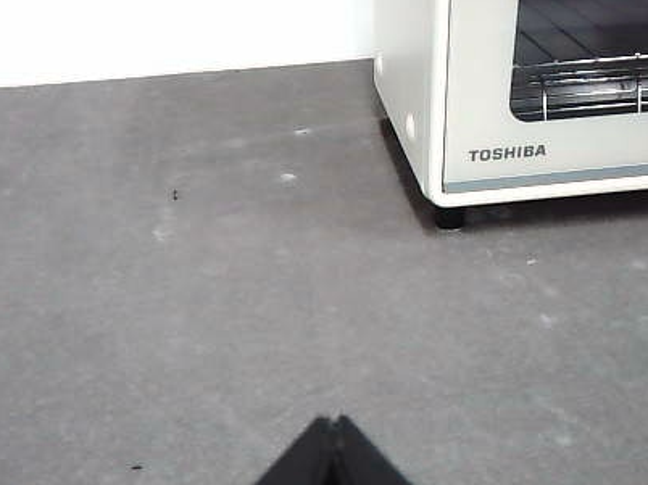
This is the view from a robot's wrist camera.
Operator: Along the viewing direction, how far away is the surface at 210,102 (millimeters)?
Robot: 634
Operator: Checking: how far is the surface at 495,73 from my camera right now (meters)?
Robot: 0.360
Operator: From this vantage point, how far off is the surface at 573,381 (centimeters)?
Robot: 30.8
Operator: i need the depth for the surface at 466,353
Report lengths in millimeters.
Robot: 327
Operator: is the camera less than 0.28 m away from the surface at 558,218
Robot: No.
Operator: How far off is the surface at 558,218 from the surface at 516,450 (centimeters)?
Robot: 19.1
